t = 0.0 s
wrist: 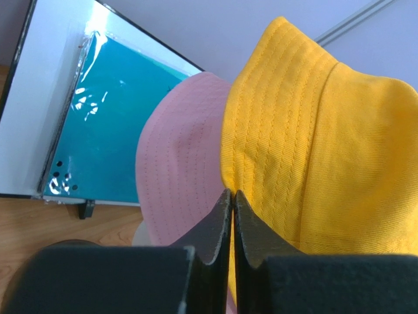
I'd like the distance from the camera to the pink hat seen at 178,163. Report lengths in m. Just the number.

0.187

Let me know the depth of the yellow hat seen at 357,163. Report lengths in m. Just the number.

0.152

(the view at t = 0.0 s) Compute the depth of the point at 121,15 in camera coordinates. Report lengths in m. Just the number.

0.452

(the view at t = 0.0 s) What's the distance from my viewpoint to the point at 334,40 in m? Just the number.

0.880

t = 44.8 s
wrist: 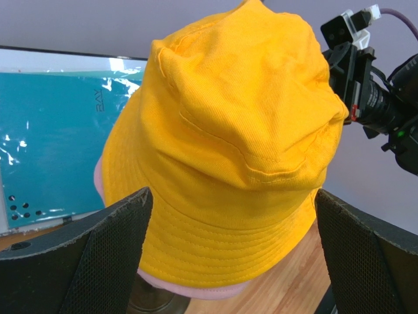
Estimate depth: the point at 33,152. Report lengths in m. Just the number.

0.470

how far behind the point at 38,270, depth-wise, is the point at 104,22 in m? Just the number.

0.526

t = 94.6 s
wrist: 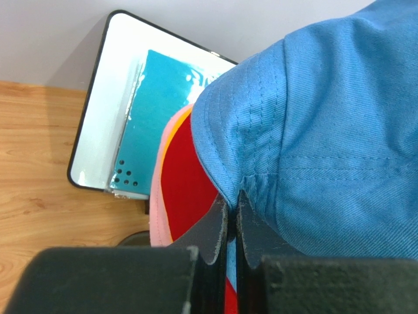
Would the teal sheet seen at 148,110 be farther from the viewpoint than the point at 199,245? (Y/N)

Y.

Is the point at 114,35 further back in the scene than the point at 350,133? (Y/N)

Y.

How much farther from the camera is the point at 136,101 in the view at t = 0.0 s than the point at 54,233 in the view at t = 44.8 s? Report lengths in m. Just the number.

0.381

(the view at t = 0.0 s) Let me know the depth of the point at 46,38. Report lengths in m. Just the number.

0.385

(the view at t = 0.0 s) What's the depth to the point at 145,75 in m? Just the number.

0.475

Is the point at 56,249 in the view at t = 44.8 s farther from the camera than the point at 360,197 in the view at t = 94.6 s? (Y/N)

N.

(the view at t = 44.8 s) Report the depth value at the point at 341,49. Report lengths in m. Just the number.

0.338

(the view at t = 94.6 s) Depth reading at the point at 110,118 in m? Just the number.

0.481

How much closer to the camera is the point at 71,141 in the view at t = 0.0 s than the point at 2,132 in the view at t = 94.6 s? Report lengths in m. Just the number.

0.080

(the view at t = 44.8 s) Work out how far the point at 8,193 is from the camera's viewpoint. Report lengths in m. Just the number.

0.450

